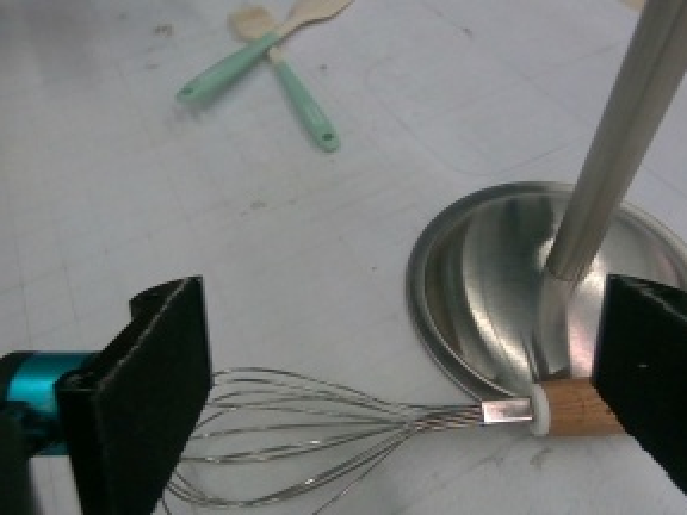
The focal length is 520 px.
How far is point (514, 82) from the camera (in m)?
0.361
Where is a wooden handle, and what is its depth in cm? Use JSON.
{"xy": [580, 416], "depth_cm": 19.5}
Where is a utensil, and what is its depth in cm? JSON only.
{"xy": [316, 120], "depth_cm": 33.7}
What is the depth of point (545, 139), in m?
0.322
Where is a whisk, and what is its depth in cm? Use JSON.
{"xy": [282, 416], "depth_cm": 22.6}
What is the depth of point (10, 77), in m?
0.408
